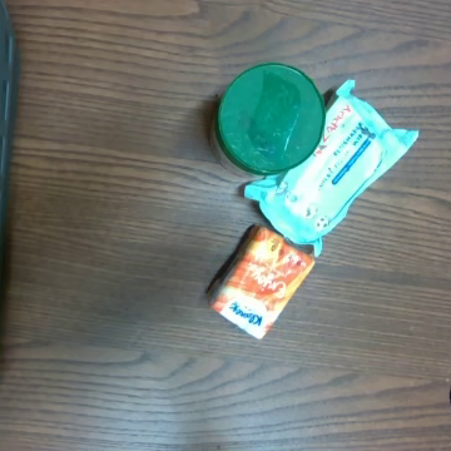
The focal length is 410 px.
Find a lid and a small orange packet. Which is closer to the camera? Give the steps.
Lid: pixel (271, 123), depth ≈ 24.1 cm
Small orange packet: pixel (271, 267), depth ≈ 30.8 cm
Comparison: 24.1 < 30.8
Answer: lid
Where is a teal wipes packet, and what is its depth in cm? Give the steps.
Pixel: (303, 196)
Opposite edges: (275, 229), (375, 111)
Apparent size = √((375 − 275)² + (229 − 111)²) = 155 px
Real size ≈ 11.8 cm
Distance from the camera = focal length × real size ÷ apparent size = 410 × 11.8 ÷ 155 = 31.2 cm
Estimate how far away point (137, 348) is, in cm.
33.8
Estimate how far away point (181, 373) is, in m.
0.342
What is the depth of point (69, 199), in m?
0.324
